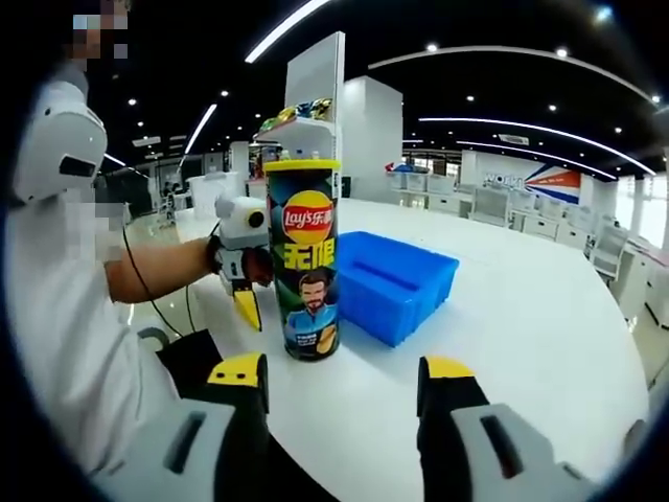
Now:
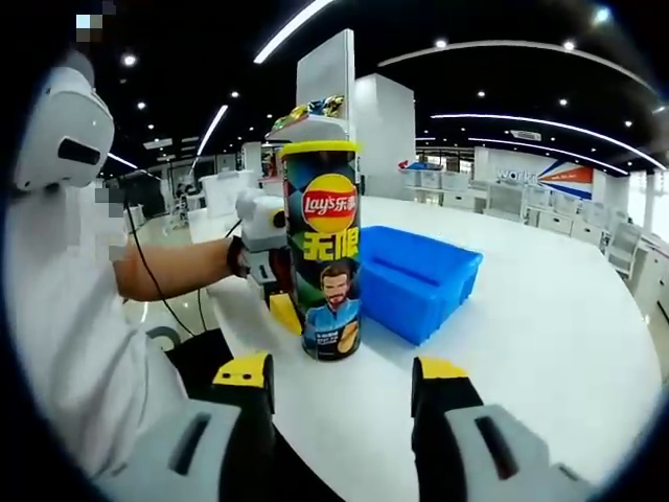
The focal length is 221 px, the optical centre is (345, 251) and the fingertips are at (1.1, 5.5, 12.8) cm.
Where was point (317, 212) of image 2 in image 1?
[296, 226]
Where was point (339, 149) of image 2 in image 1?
[317, 167]
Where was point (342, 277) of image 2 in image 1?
[319, 284]
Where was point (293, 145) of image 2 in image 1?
[275, 162]
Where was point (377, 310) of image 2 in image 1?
[355, 313]
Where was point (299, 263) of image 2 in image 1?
[280, 271]
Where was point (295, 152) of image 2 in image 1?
[277, 169]
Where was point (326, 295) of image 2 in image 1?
[304, 300]
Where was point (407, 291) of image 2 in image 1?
[383, 296]
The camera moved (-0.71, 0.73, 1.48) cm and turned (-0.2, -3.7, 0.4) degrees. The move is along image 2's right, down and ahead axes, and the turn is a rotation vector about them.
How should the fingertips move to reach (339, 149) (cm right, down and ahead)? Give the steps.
Same point in image 1: (317, 167)
Lens distortion: too large to triangulate
Estimated depth ≈ 14.6 cm
Right of the camera ≈ -0.5 cm
Down from the camera ≈ -7.3 cm
Offset = (right, down, depth) − fingertips = (-0.5, -7.3, 14.6) − (1.1, 5.5, 12.8) = (-1.6, -12.8, 1.8) cm
Between the fingers? no
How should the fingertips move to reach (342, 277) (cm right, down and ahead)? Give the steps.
Same point in image 1: (319, 284)
Lens distortion: small
Without the rotation = (319, 284) rotated by (0.2, 3.7, -0.4) degrees = (334, 283)
Disparity in x = 334 − 342 = -8 px, too small to triangulate
Estimated depth ≈ 18.2 cm
Right of the camera = (x − centre x) × depth ÷ focal length = (342 − 345) × 18.2 ÷ 221 = -0.2 cm
Down from the camera = (y − centre y) × depth ÷ focal length = (277 − 251) × 18.2 ÷ 221 = 2.1 cm
Offset = (right, down, depth) − fingertips = (-0.2, 2.1, 18.2) − (1.1, 5.5, 12.8) = (-1.3, -3.4, 5.4) cm
Between the fingers? no
